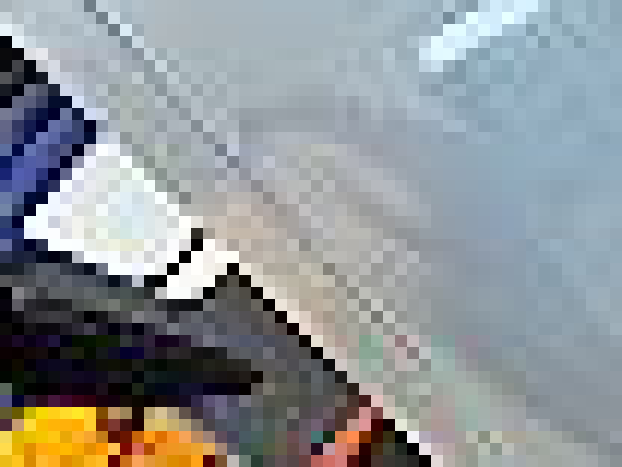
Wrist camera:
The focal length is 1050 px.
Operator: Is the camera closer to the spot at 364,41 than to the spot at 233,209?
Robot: yep
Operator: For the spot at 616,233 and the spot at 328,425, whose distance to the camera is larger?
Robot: the spot at 328,425
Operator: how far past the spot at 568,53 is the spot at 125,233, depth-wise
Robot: about 39.6 in
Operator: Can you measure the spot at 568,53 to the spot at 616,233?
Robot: about 1.6 in
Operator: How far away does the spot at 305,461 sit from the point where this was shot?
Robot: about 65.5 in
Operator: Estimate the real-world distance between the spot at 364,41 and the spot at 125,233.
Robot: about 37.0 in
